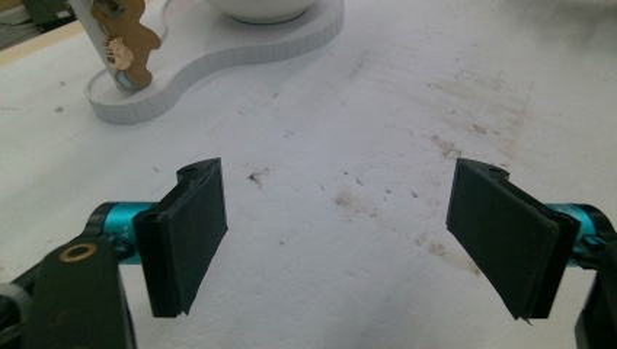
range to the spot at (229, 108): 21.5 cm
the spot at (272, 66) z-depth: 24.8 cm
the spot at (467, 103) depth beyond the spot at (268, 166): 3.7 cm
